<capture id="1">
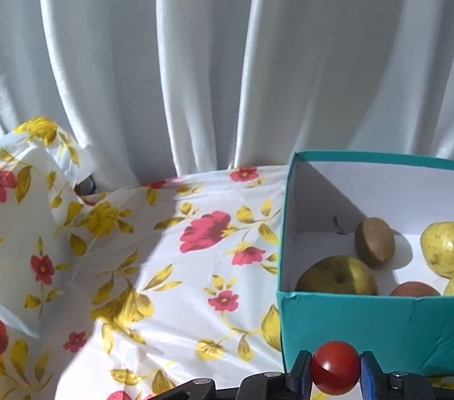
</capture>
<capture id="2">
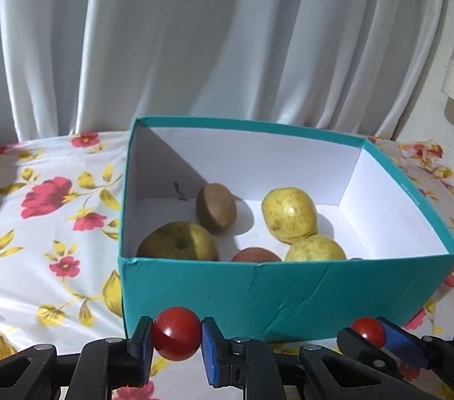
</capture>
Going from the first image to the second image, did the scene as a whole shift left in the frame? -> yes
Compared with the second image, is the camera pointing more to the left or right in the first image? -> left
